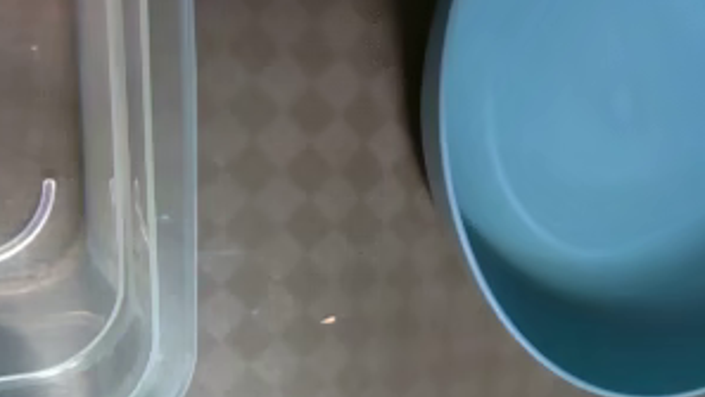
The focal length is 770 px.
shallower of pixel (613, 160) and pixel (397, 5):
Pixel (397, 5)
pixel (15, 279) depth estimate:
0.22 m
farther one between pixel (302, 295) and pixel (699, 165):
Pixel (699, 165)
